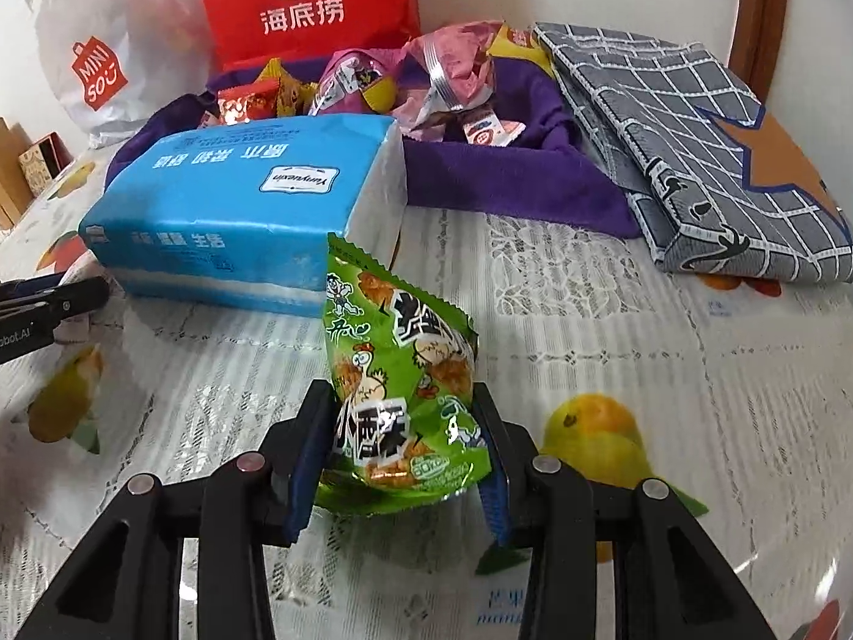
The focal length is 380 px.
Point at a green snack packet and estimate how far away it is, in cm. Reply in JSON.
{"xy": [409, 444], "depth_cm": 8.3}
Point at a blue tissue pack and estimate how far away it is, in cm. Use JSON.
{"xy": [226, 215], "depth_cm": 12.2}
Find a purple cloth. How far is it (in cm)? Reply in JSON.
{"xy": [538, 176], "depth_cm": 17.4}
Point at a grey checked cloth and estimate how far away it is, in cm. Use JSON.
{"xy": [667, 121], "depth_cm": 22.3}
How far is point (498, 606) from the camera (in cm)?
7.8
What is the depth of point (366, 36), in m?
0.309
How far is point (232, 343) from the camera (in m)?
0.154
